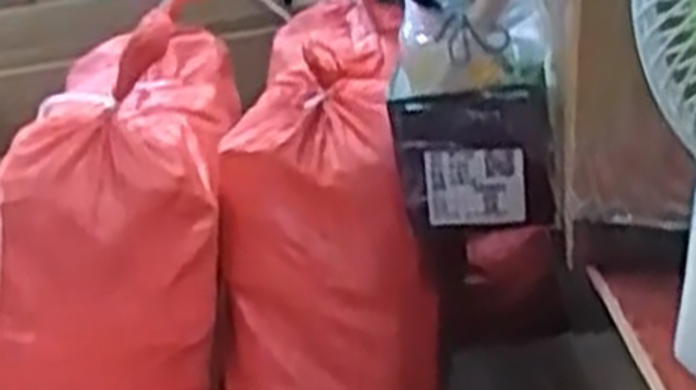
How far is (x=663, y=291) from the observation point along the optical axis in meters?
0.78

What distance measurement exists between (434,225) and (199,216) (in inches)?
7.55

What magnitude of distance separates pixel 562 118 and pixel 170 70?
0.49 m

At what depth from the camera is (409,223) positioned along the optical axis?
3.091 ft

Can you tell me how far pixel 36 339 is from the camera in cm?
97.6

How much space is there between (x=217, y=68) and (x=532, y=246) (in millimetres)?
780

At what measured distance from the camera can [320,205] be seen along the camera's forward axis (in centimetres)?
100.5

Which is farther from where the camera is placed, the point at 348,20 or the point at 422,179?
the point at 348,20

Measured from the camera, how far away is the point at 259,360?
41.24 inches

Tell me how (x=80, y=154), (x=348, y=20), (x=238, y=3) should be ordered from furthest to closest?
1. (x=238, y=3)
2. (x=348, y=20)
3. (x=80, y=154)

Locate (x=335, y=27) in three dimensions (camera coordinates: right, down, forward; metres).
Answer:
(-0.013, -0.166, 1.200)

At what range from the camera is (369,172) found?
3.147ft

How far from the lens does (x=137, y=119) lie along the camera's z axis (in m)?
1.04

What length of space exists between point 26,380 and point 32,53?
2.525ft

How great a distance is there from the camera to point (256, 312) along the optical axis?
3.410 feet

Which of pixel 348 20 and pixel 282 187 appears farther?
pixel 348 20

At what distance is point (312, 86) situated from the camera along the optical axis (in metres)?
0.98

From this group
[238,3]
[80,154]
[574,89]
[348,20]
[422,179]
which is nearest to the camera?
[574,89]

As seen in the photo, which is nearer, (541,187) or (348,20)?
(541,187)

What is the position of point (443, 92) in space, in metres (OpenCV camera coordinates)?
(0.065, -0.070, 0.822)

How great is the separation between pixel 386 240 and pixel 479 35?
0.760 feet

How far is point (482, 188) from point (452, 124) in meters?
0.06

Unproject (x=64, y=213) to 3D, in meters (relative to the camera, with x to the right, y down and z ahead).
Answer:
(-0.230, 0.015, 0.975)
